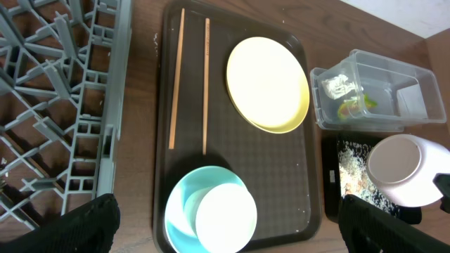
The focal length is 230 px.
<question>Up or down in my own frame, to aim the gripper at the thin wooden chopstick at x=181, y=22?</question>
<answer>up</answer>
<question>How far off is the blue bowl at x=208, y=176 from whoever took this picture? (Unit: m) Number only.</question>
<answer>0.301</answer>
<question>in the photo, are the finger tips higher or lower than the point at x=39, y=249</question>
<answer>Higher.</answer>
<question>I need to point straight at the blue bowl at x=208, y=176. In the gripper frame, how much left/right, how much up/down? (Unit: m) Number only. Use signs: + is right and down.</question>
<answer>[-0.024, 0.119]</answer>
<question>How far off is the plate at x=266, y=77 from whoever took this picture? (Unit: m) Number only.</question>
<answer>0.438</answer>
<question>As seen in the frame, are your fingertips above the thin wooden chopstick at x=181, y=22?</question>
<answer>No.</answer>
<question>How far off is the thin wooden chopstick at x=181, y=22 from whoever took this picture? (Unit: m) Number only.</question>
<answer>0.379</answer>
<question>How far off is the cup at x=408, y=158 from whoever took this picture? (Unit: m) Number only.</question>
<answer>0.343</answer>
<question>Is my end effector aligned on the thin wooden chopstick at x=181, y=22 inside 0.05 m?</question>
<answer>No.</answer>
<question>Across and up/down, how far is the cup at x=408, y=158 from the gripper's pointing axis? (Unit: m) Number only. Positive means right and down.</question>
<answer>[0.277, 0.122]</answer>
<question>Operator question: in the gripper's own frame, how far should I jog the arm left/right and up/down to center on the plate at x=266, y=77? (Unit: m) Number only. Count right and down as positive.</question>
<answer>[0.075, 0.036]</answer>
